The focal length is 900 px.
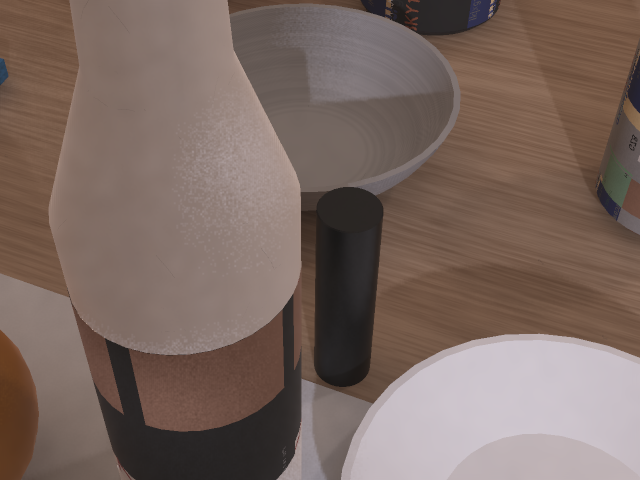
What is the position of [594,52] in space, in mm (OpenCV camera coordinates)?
(155, -106, 508)

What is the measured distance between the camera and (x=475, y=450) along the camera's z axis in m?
0.322

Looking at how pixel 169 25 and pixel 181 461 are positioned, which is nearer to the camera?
pixel 169 25

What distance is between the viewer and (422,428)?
31.8 cm

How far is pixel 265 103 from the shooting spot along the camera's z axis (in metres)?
0.461

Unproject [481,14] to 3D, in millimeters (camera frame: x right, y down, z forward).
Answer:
(92, -129, 514)

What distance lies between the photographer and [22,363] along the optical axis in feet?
0.959

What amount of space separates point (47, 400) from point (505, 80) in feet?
0.957

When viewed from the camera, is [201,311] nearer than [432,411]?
Yes

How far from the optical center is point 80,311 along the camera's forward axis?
21.7 cm

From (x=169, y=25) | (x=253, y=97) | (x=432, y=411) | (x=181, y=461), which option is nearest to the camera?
(x=169, y=25)

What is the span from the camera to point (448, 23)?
50.9 centimetres

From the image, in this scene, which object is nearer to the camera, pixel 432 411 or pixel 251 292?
pixel 251 292

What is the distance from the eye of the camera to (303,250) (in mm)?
397

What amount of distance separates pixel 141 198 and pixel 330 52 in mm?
296

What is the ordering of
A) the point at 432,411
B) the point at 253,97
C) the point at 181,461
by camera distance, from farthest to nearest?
the point at 432,411 > the point at 181,461 > the point at 253,97

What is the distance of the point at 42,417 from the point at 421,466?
0.460 feet

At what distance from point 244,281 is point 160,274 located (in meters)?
0.019

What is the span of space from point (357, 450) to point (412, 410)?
28 mm

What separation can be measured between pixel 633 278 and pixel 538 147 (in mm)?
91

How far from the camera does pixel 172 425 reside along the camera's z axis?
233mm

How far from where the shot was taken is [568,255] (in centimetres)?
39.7

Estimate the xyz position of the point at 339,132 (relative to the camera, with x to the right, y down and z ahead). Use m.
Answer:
(0.010, -0.054, 0.448)
